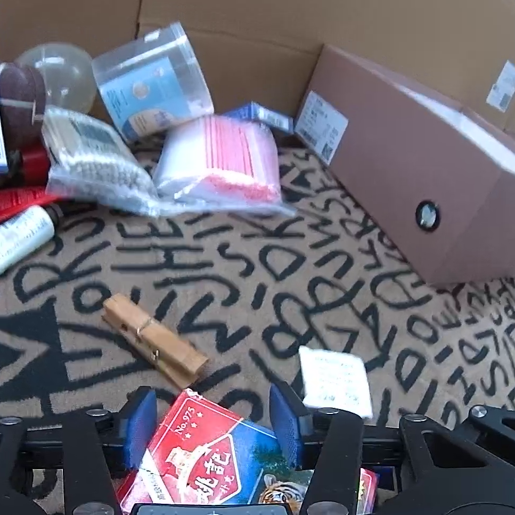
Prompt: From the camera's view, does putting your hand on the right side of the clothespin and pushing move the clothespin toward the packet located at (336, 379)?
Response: No

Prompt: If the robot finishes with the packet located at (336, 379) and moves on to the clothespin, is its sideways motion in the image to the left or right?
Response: Left

